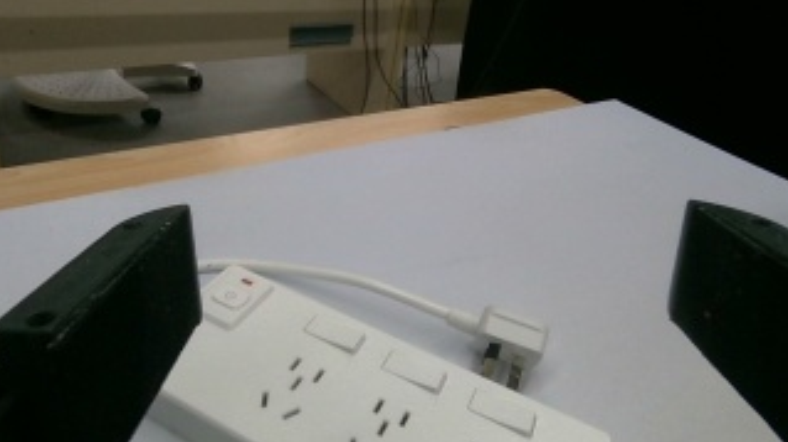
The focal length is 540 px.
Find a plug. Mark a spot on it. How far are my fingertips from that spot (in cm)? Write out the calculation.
Where the fingertips would meet: at (421, 230), depth ~ 11.4 cm
Plug: at (512, 337), depth ~ 27.7 cm
Forward = object depth - fingertip depth = 27.7 - 11.4 = 16.3 cm
Right of the fingertips ~ 6.1 cm
Down from the fingertips ~ 6.6 cm
Straight-line distance = sqrt(forward**2 + right**2 + down**2) = sqrt(16.3**2 + 6.1**2 + 6.6**2) = 18.6 cm
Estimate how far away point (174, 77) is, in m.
2.041
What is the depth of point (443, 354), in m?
0.302
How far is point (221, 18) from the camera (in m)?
1.400
